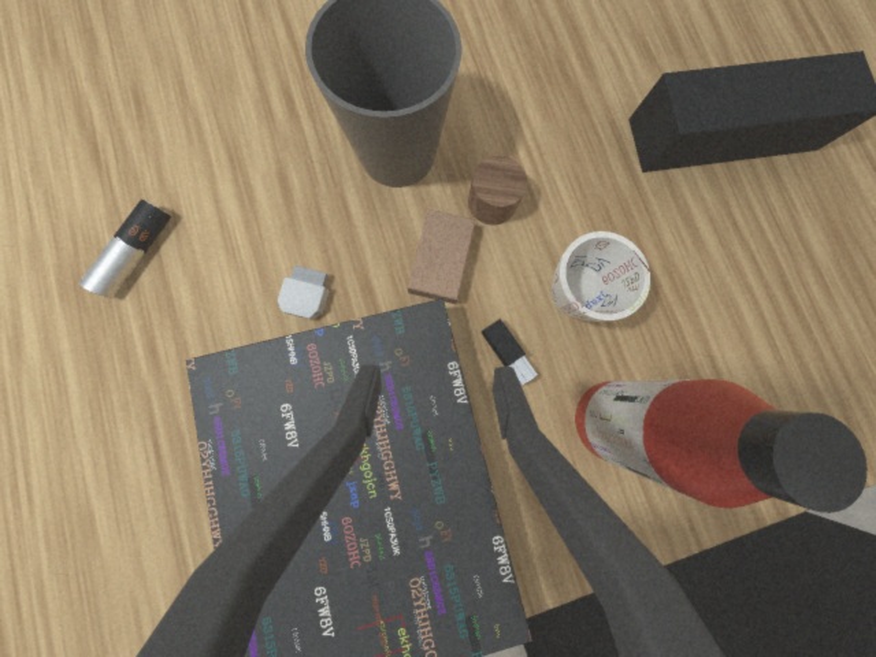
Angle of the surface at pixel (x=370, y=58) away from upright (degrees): 8
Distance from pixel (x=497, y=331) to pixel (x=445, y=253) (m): 0.06
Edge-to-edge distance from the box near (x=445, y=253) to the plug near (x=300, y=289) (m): 0.05
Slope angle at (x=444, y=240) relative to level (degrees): 0
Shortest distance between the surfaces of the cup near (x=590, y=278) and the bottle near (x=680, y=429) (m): 0.04
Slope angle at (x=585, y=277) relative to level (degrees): 0
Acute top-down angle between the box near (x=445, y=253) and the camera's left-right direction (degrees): 77
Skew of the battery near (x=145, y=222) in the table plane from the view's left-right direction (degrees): 61
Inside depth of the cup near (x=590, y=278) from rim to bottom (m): 0.03
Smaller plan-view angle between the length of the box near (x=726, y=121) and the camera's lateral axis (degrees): 9
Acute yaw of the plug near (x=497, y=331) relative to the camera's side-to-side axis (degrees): 56
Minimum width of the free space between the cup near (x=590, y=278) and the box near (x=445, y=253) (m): 0.06
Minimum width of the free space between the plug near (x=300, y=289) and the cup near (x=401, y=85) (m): 0.07
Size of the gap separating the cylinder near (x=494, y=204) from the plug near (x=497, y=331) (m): 0.07
